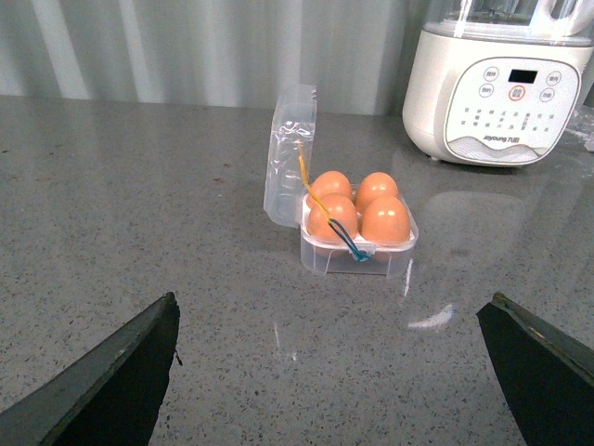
Is it true that the box near <293, 121> is more than 30mm off the gripper's pointing axis?

No

The gripper stays where it is. In which sideways direction in the picture should the egg near <378, 185> be moved to line up with it?

Left

Would moving the gripper ahead by 300mm carry its fingertips past the box near <293, 121>?

Yes

If we drive the gripper forward 380mm, do the fingertips go past the point where they'd be even with the egg near <378, 185>?

Yes

